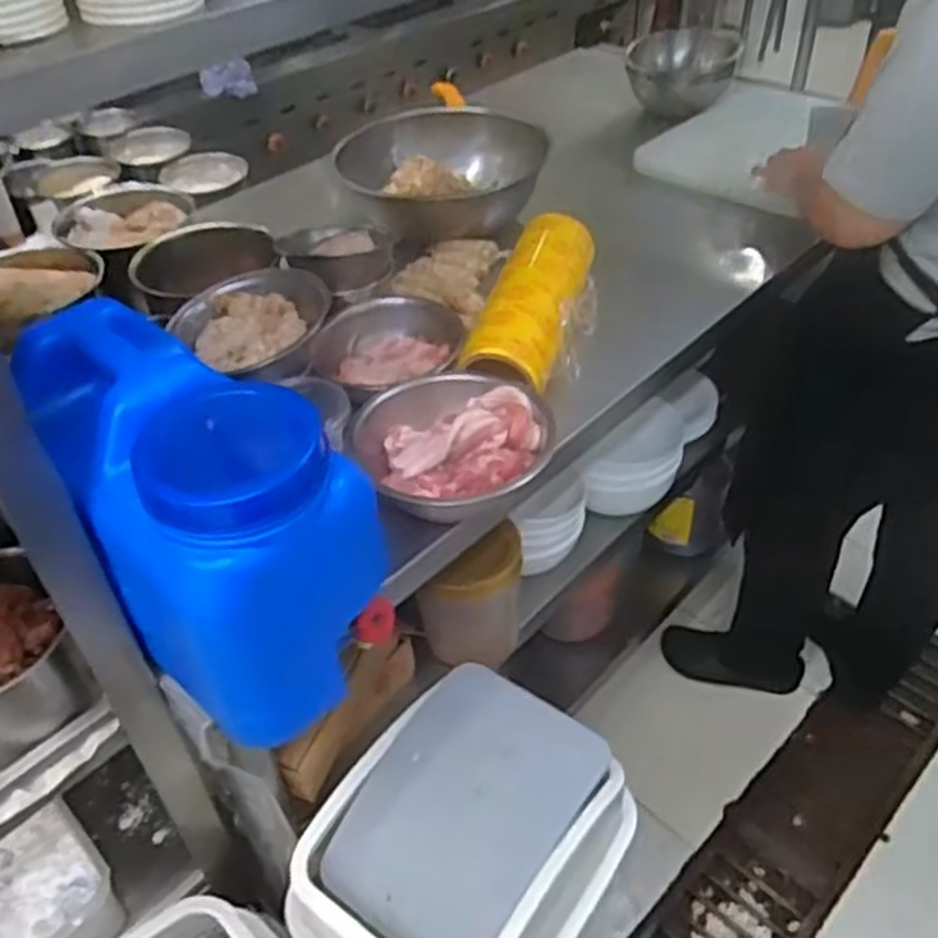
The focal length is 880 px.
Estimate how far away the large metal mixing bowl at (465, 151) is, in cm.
128.2
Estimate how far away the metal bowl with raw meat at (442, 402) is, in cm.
87.4
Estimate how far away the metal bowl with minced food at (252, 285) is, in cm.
92.0
